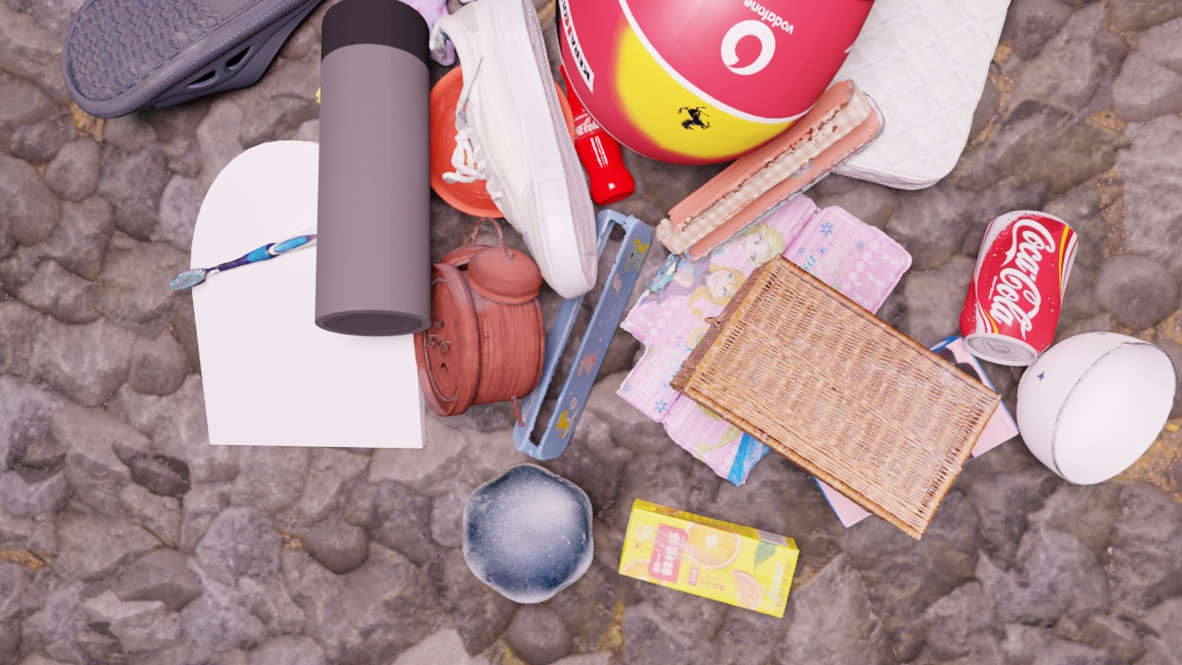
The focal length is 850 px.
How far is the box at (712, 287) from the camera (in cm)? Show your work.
Edge pixels: (843, 208), (667, 434)
Physical span ~ 23.0 cm
Span in pixels = sqrt((843 - 667)**2 + (434 - 208)**2) = 286 px
Distance from the camera = focal length * physical span / span in pixels = 850 * 23.0 / 286 = 68.4 cm
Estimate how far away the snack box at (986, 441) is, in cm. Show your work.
Edge pixels: (818, 487), (992, 383)
Physical span ~ 16.1 cm
Span in pixels = sqrt((992 - 818)**2 + (487 - 383)**2) = 203 px
Distance from the camera = focal length * physical span / span in pixels = 850 * 16.1 / 203 = 67.4 cm
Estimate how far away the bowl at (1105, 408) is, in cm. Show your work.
Edge pixels: (1016, 408), (1172, 408)
Physical span ~ 11.6 cm
Span in pixels = 1172 - 1016 = 156 px
Distance from the camera = focal length * physical span / span in pixels = 850 * 11.6 / 156 = 63.2 cm
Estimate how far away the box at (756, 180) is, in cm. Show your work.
Edge pixels: (669, 251), (870, 99)
Physical span ~ 19.0 cm
Span in pixels = sqrt((870 - 669)**2 + (251 - 99)**2) = 252 px
Distance from the camera = focal length * physical span / span in pixels = 850 * 19.0 / 252 = 64.1 cm
